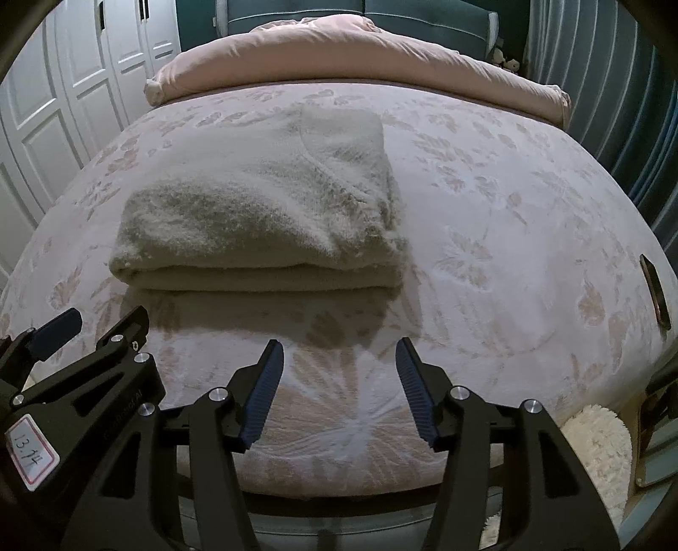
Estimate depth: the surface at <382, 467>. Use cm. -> The estimated depth of the surface at <382, 467> from the camera is 13.0 cm.
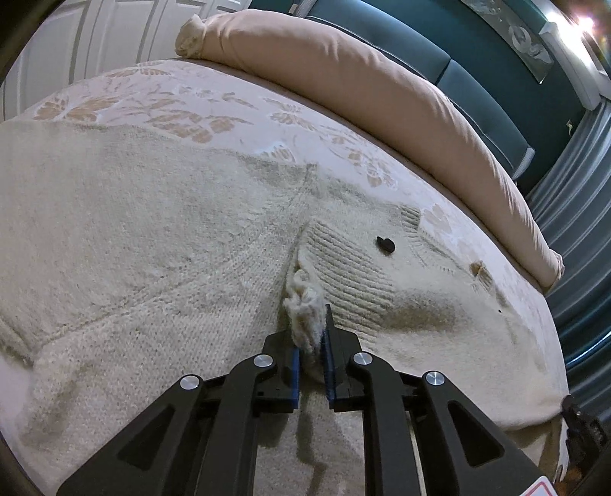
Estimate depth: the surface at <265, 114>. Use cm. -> The estimated depth of the surface at <265, 114> from the camera is 26.2 cm.
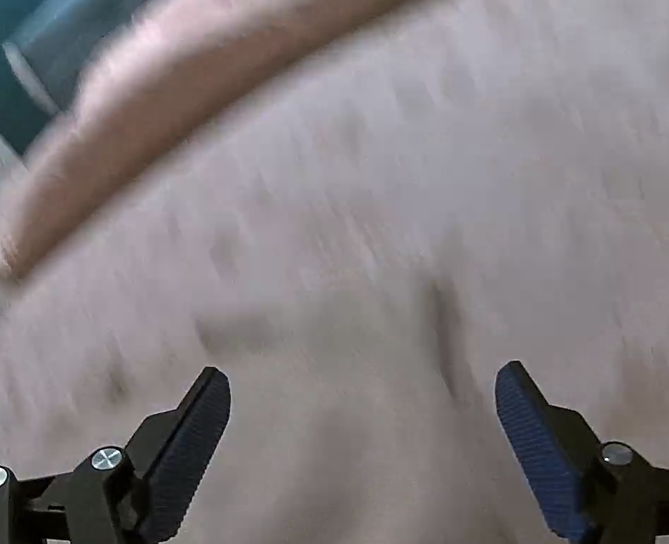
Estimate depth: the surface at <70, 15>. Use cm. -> The estimated depth of the surface at <70, 15> from the camera is 133.4 cm.
